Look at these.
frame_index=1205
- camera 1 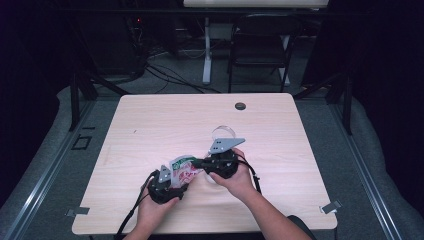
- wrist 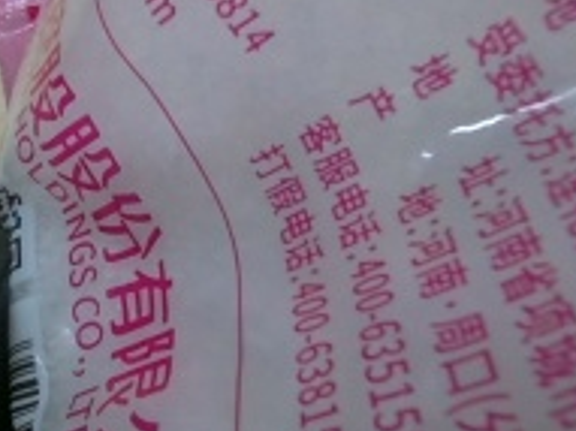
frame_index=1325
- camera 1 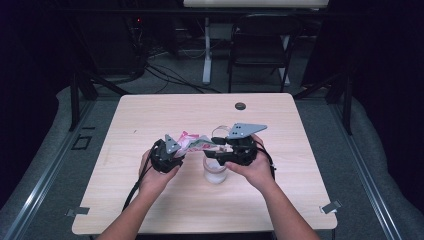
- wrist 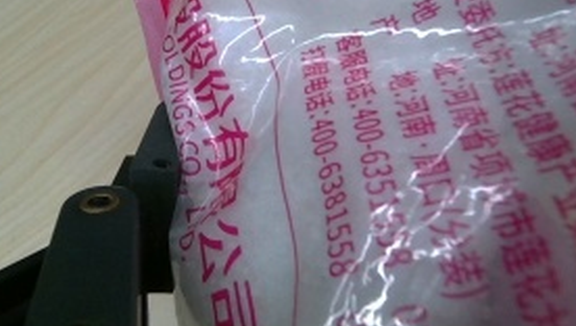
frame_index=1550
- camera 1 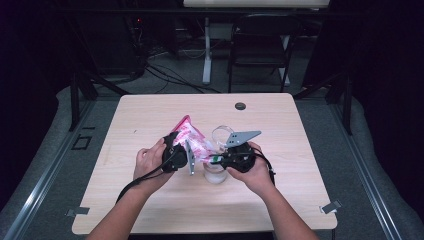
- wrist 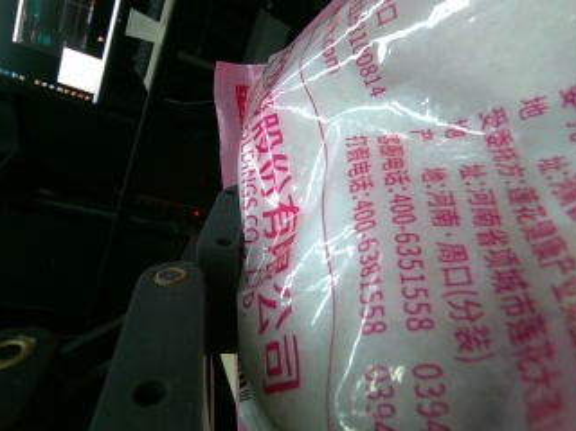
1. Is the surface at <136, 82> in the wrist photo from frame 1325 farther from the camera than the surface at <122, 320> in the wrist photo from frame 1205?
Yep.
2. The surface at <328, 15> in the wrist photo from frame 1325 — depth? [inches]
3.0 inches.
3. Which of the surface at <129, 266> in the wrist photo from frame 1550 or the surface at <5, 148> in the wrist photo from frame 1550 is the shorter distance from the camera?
The surface at <129, 266> in the wrist photo from frame 1550.
